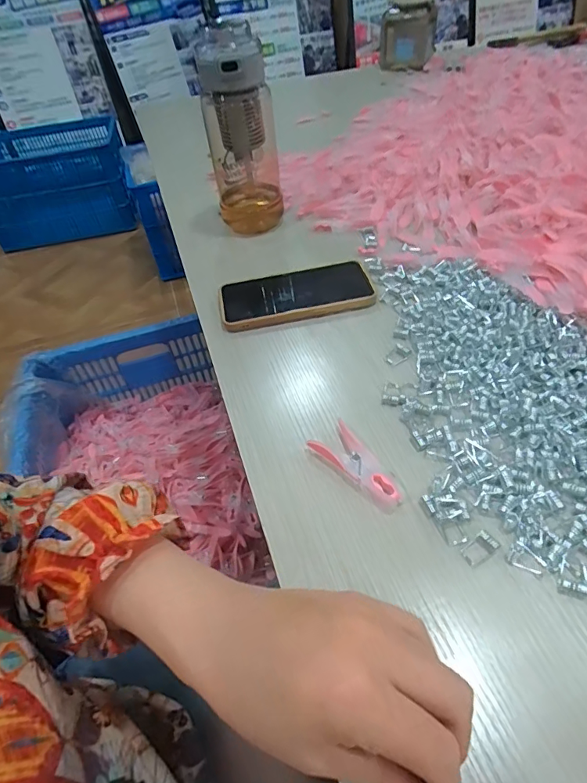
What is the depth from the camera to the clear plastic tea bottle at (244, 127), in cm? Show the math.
Edge pixels: (222, 21), (259, 234)
True span across the view: about 25.2 cm
Span in the image = sqrt((259 - 222)^2 + (234 - 21)^2) = 216 px
Focal length: about 450 px
Depth = focal length * true span / span in the image = 450 * 25.2 / 216 = 52.5 cm
